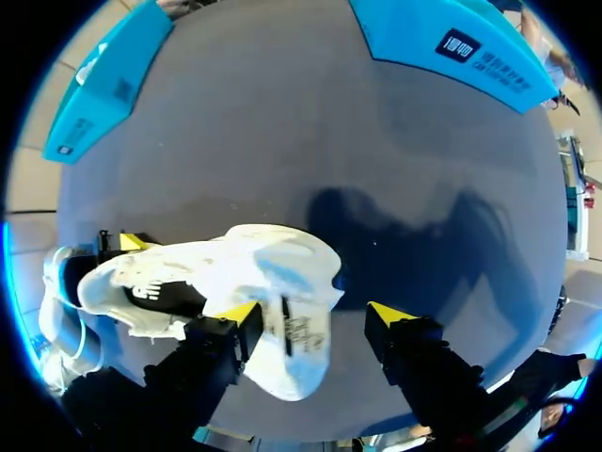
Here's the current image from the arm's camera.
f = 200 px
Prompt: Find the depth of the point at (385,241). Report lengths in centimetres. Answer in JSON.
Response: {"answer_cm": 19.7}

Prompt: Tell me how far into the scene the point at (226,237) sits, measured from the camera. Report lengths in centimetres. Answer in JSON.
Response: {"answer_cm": 19.3}

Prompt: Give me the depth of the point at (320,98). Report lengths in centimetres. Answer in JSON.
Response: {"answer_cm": 18.7}

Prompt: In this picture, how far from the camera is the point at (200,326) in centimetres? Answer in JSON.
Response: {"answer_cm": 7.0}

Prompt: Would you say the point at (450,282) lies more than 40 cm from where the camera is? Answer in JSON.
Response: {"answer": false}

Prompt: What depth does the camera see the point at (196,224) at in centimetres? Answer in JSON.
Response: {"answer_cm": 19.8}

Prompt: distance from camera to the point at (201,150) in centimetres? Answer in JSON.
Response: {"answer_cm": 19.2}

